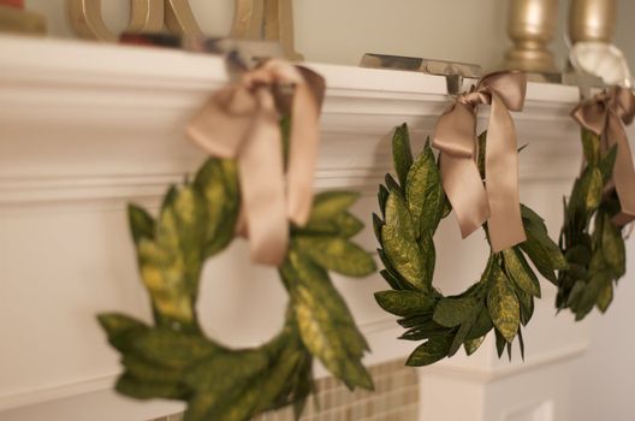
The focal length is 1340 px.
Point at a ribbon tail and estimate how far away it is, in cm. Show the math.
Location: (265, 190)
Opposite edges: (261, 112), (268, 264)
Span in the image = √((268 − 261)² + (264 − 112)²) = 152 px
True span ≈ 13.2 cm
Distance = focal length × true span ÷ span in the image = 1340 × 13.2 ÷ 152 = 116.4 cm
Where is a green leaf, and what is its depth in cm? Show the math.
Location: (325, 320)
Opposite edges: (289, 253), (361, 386)
Span in the image = √((361 − 289)² + (386 − 253)²) = 151 px
True span ≈ 13.7 cm
Distance = focal length × true span ÷ span in the image = 1340 × 13.7 ÷ 151 = 121.6 cm
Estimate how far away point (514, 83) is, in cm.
143.0
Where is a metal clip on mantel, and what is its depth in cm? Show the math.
Location: (427, 69)
Opposite edges: (362, 58), (480, 77)
Span in the image = √((480 − 362)² + (77 − 58)²) = 120 px
True span ≈ 12.8 cm
Distance = focal length × true span ÷ span in the image = 1340 × 12.8 ÷ 120 = 142.9 cm
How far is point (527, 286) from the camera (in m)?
1.499
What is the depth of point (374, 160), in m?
1.436
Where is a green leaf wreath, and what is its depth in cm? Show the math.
Location: (419, 262)
Opposite edges: (392, 142), (510, 356)
Span in the image = √((510 − 392)² + (356 − 142)²) = 244 px
True span ≈ 26.1 cm
Distance = focal length × true span ÷ span in the image = 1340 × 26.1 ÷ 244 = 143.3 cm
